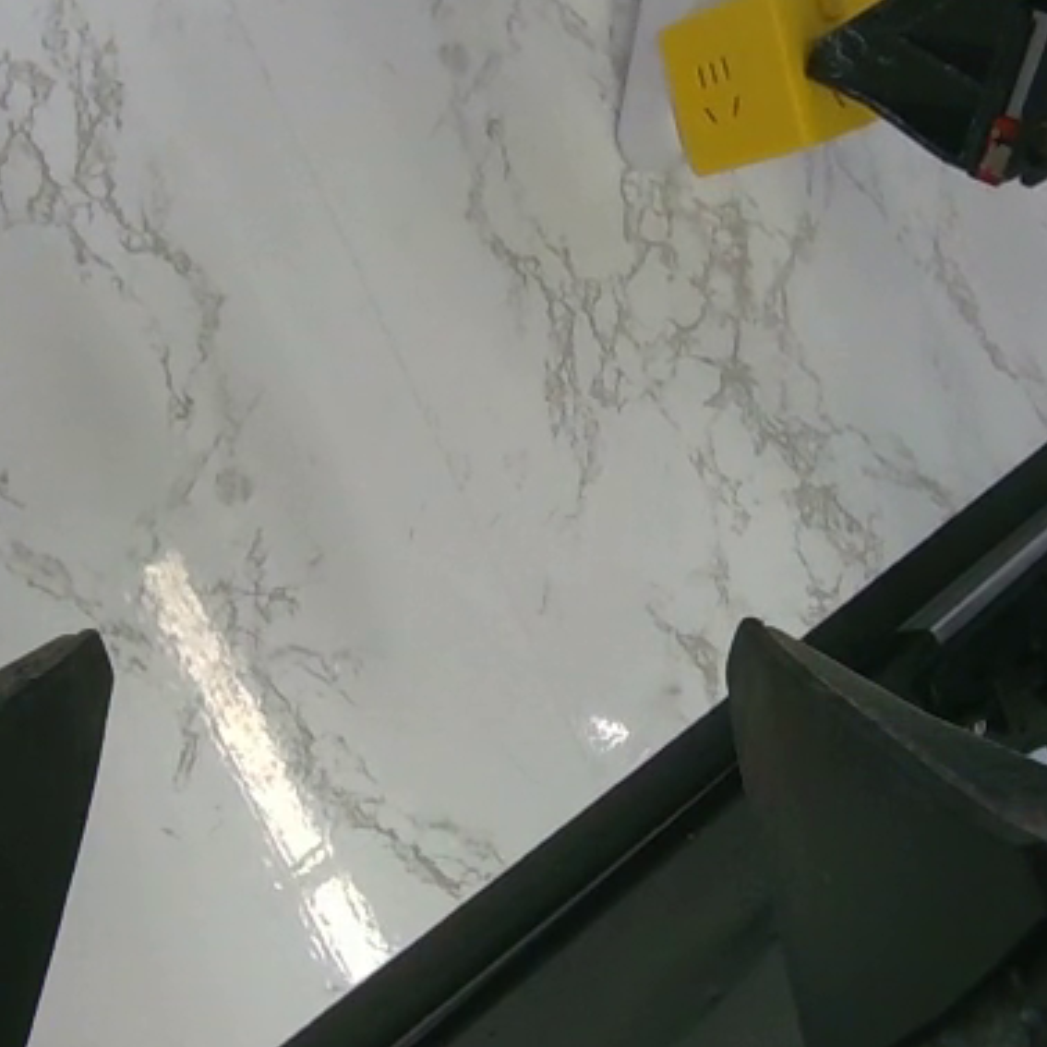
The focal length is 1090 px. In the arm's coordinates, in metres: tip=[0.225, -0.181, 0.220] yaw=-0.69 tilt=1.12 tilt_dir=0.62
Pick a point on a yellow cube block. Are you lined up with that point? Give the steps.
Yellow cube block: at (746, 95)
Where the gripper would land if lowered vertically: (108, 688)
Gap right in the picture ~ 0.209 m
Gap up in the picture ~ 0.217 m
Picture right, in the arm's axes = (cos(yaw), sin(yaw)) = (cos(-0.69), sin(-0.69)) = (0.771, -0.637)
Picture up, in the arm's axes = (-sin(yaw), cos(yaw)) = (0.637, 0.771)
Move = gap right * picture right + gap up * picture up = 0.209 * (0.771, -0.637) + 0.217 * (0.637, 0.771) = (0.299, 0.034) m
New position = tip + move = (0.225, -0.181) + (0.299, 0.034) = (0.524, -0.147) m
Length of the move = sqrt(0.299**2 + 0.034**2) = 0.301 m
Lined up (within 0.02 m)? 0.301 >= 0.02, so no
